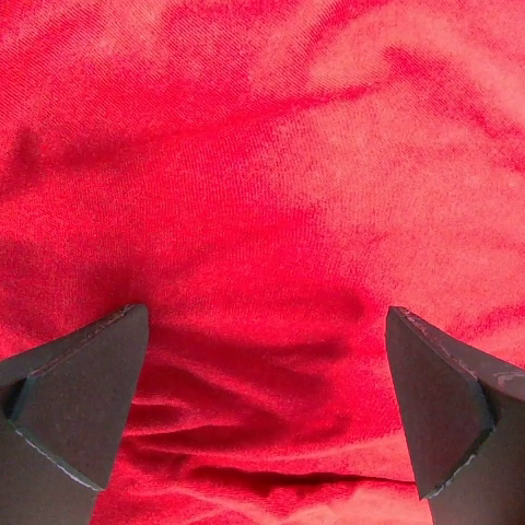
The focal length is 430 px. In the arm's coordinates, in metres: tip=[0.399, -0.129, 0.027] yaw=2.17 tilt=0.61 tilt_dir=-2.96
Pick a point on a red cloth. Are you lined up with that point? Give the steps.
Red cloth: pixel (269, 172)
Where the gripper would land if it went straight down: (260, 308)
Gap right in the picture ~ 0.003 m
Gap up in the picture ~ 0.049 m
Picture right, in the arm's axes = (cos(yaw), sin(yaw)) = (cos(2.17), sin(2.17)) = (-0.564, 0.826)
Picture up, in the arm's axes = (-sin(yaw), cos(yaw)) = (-0.826, -0.564)
Move = gap right * picture right + gap up * picture up = 0.003 * (-0.564, 0.826) + 0.049 * (-0.826, -0.564) = (-0.042, -0.025) m
Goal = tip + move = (0.399, -0.129) + (-0.042, -0.025) = (0.357, -0.154) m
Distance to move = sqrt((-0.042)**2 + (-0.025)**2) = 0.049 m
Lined up (within 0.02 m)? 0.049 >= 0.02, so no
